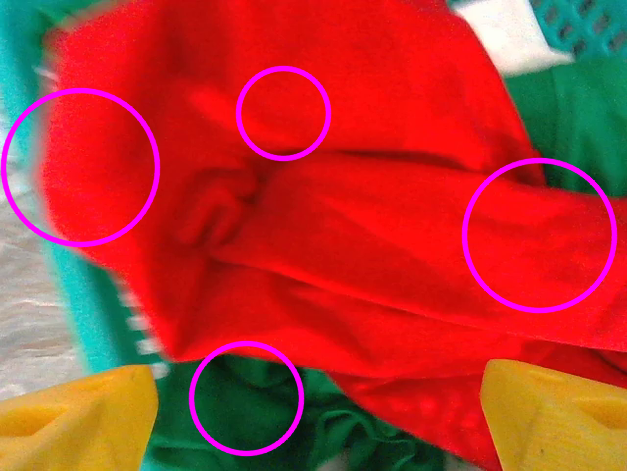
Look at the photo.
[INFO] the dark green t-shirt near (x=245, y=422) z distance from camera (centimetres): 15
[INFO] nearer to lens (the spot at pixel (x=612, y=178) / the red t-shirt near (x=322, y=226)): red t-shirt near (x=322, y=226)
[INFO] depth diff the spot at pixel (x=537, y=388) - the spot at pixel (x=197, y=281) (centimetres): -7
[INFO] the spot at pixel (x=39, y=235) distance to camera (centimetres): 27
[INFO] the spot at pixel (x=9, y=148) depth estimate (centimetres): 29
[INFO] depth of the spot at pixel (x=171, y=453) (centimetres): 13
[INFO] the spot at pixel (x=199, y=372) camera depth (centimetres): 15
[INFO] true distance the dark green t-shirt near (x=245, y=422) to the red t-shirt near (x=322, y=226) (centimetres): 8
